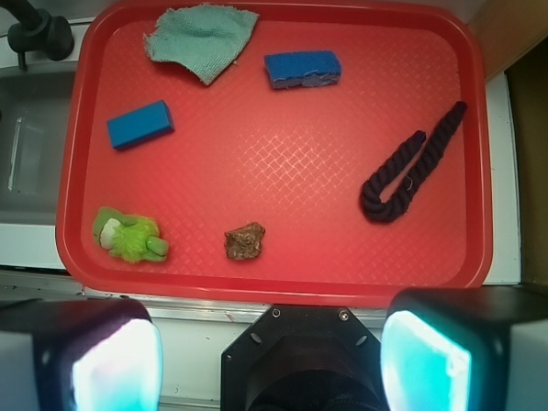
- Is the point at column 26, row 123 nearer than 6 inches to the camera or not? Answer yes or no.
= No.
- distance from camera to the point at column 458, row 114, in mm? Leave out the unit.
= 299
